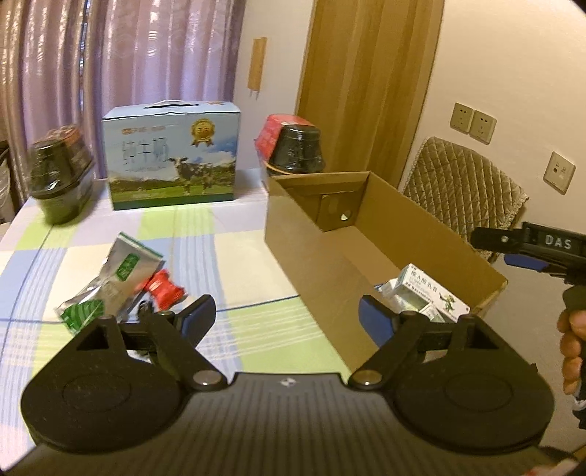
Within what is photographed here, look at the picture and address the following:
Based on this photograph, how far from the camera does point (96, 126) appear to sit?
108.2 centimetres

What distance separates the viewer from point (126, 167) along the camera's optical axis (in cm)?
45.8

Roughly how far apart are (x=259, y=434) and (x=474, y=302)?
1.386 ft

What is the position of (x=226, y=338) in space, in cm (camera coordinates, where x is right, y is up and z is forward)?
(-7.9, -13.6, 32.6)

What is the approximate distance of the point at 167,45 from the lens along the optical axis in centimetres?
101.5

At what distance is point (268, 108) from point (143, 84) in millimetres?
765

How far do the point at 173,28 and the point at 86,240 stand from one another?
1178 millimetres

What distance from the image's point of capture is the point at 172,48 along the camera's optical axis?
103.6 centimetres

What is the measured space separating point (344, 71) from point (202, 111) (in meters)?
0.45

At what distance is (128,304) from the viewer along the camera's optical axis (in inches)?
12.61

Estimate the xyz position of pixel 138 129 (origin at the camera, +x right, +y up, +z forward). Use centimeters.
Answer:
(-27.7, 19.1, 42.6)

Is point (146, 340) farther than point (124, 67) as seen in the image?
No

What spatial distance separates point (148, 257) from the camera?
1.261 ft

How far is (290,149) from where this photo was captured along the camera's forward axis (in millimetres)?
538

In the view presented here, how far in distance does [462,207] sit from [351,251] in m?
0.47

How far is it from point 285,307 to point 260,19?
3.609 feet

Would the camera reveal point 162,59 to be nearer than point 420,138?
No

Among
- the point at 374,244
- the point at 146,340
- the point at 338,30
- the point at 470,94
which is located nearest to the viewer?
the point at 146,340

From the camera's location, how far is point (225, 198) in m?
0.59

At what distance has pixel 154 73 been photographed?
1078mm

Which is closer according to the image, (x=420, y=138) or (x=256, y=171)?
(x=256, y=171)

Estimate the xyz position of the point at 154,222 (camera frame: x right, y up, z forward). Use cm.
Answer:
(-26.2, 1.9, 49.3)

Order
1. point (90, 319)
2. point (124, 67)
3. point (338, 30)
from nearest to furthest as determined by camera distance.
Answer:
1. point (90, 319)
2. point (338, 30)
3. point (124, 67)
